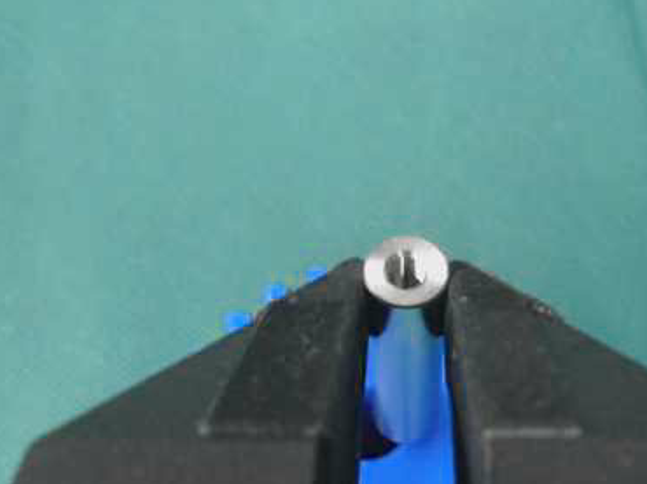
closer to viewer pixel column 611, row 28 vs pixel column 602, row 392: pixel column 602, row 392
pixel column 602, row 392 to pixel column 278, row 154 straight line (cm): 18.1
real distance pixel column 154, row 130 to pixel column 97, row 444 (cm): 19.6
